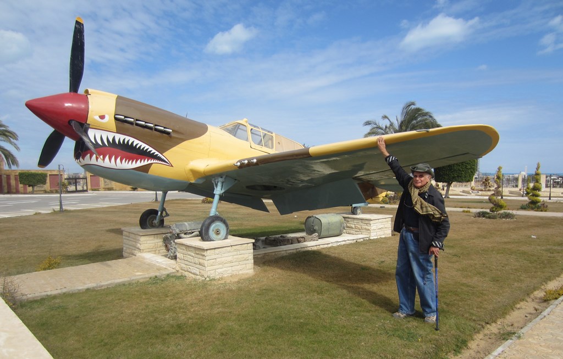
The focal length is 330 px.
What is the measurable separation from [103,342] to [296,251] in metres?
5.85

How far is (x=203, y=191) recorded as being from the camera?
8766mm

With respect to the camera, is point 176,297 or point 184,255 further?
point 184,255

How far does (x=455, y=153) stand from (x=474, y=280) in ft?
10.5

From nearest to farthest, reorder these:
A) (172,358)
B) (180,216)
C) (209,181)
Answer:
(172,358)
(209,181)
(180,216)

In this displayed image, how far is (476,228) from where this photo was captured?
548 inches

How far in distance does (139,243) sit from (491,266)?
8469 millimetres

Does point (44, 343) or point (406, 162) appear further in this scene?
point (406, 162)

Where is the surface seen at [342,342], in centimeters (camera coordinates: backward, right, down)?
(-401, 74, 196)

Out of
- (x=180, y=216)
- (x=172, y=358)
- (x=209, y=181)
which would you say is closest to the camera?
(x=172, y=358)

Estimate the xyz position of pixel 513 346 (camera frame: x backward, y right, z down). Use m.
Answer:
(-3.78, 2.64, 1.89)

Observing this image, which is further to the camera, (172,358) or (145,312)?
(145,312)

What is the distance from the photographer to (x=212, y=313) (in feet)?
16.3

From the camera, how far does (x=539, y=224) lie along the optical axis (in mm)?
14898

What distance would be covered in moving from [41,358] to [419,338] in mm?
3982

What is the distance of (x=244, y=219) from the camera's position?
1902 cm

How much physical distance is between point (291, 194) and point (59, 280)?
5323 mm

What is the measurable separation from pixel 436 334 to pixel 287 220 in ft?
44.2

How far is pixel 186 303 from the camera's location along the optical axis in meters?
5.39

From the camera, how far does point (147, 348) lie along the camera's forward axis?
3.88 m

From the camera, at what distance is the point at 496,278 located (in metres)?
6.63

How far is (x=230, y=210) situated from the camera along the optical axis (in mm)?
24688

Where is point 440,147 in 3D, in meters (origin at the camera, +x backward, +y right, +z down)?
(-4.55, 2.17, -0.43)
